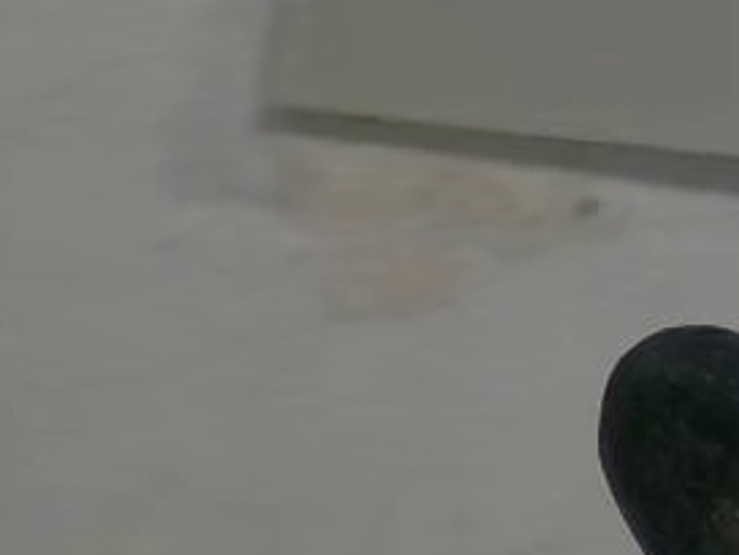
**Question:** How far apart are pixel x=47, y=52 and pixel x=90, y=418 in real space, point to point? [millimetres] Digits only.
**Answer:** 96

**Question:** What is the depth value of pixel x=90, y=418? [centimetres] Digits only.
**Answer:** 27.8

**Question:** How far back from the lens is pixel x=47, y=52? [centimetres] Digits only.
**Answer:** 23.9

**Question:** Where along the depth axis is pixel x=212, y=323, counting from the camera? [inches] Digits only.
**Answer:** 11.0

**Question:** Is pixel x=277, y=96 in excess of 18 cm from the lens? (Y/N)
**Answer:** Y

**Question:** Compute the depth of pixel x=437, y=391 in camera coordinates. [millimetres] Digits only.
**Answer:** 306

